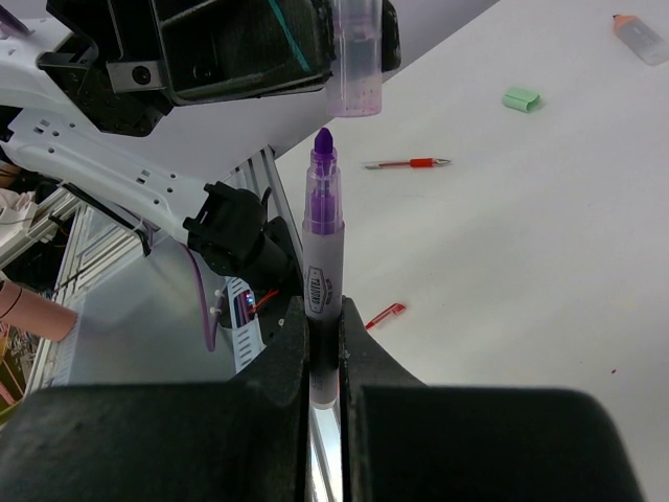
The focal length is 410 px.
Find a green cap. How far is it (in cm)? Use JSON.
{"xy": [521, 100], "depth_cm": 48.0}
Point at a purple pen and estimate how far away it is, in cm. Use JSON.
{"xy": [322, 241], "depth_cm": 10.2}
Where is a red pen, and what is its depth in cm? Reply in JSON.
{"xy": [408, 164], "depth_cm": 53.6}
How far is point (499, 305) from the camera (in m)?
0.38
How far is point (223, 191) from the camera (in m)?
0.44
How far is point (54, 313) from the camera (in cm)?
74.9
